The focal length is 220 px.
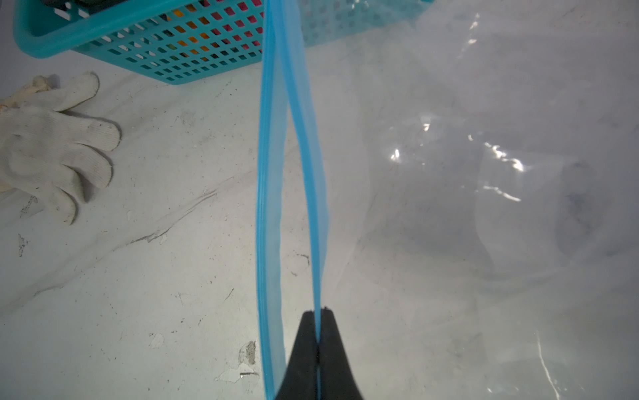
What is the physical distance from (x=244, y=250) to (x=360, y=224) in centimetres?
11.2

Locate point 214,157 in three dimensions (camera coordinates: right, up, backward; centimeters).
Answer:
(-10.6, 3.5, -23.5)

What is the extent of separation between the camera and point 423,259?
7.00 inches

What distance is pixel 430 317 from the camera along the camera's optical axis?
0.564 ft

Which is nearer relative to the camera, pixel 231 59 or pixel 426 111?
pixel 426 111

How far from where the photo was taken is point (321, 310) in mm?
91

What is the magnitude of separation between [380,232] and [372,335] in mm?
76

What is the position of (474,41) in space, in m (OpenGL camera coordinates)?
(0.135, 0.120, -0.189)

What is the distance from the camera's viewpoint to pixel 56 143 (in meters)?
0.283

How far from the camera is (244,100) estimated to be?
0.772 feet

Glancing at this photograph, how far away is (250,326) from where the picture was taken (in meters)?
0.204

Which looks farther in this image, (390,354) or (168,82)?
(168,82)

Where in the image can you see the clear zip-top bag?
[467, 173]

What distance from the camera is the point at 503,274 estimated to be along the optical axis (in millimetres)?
164

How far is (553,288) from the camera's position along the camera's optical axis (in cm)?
15.7

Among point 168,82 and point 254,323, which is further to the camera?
point 168,82

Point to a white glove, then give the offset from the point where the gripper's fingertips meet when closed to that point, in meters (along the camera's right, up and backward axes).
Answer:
(52,148), offset (-0.332, 0.103, -0.189)

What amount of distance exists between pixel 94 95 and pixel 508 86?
1.490 ft

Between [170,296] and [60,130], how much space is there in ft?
0.826
